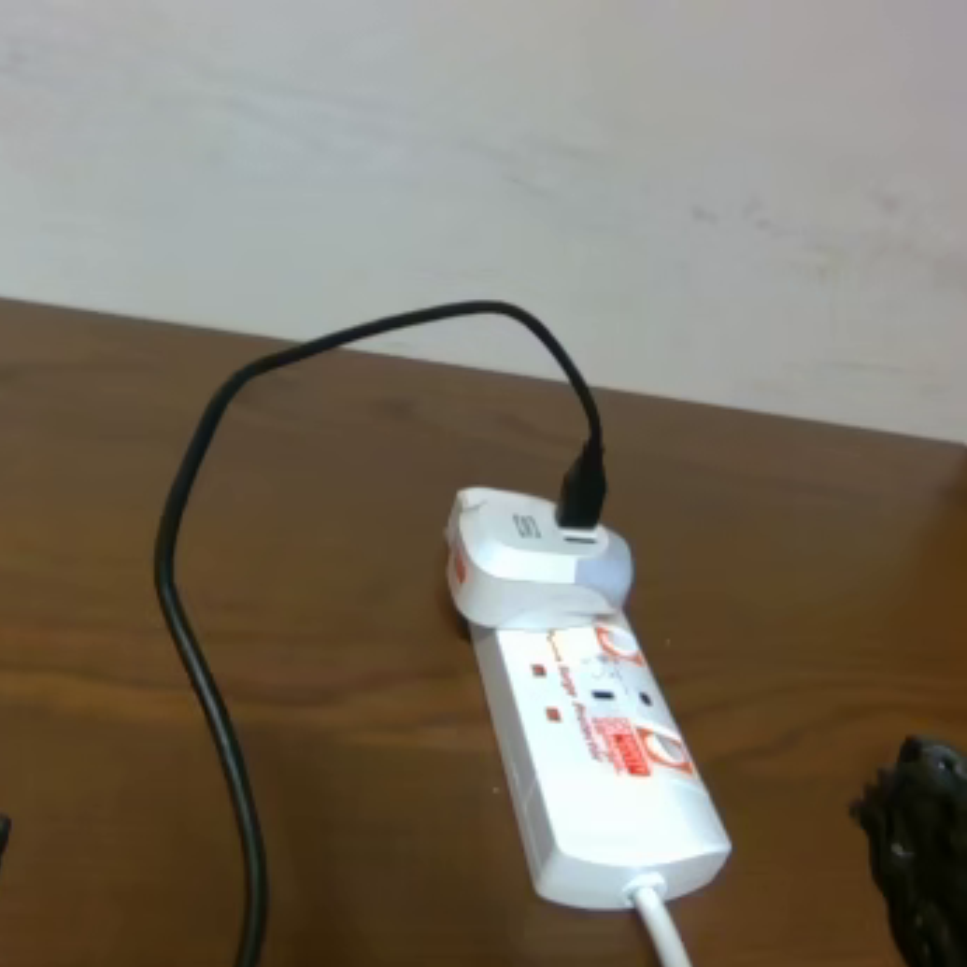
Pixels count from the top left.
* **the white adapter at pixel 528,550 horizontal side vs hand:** Right.
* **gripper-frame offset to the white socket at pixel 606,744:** Right by 2.6 inches / down by 5.1 inches / forward by 6.8 inches.
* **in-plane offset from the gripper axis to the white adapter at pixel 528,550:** Right by 1.8 inches / down by 3.5 inches.
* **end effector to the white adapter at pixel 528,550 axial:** 9.2 inches.
